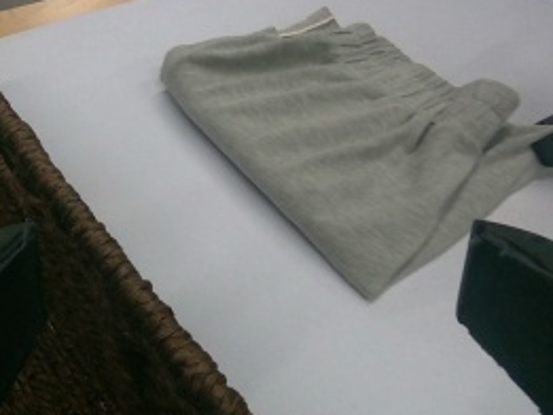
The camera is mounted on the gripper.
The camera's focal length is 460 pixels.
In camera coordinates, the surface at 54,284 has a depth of 16.3 centimetres.
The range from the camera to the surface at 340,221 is 26.9 centimetres.
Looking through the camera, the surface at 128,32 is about 40.4 centimetres away.
